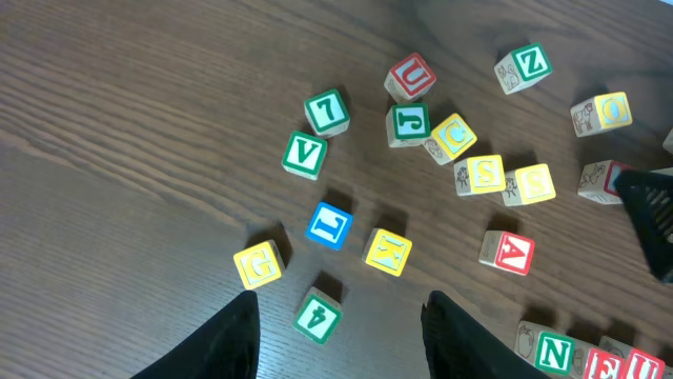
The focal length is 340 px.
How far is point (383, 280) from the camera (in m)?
0.299
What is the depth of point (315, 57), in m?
0.316
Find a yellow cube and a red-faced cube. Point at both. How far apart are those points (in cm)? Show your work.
Yellow cube: pixel (258, 261), depth ~ 26.6 cm
Red-faced cube: pixel (508, 248), depth ~ 27.7 cm
Gap in the image plane ~ 20.1 cm
Depth gap = 27.7 - 26.6 = 1.1 cm
Distance = sqrt(gap in the image plane**2 + depth gap**2) = sqrt(20.1**2 + 1.1**2) = 20.1 cm
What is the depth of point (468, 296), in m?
0.302
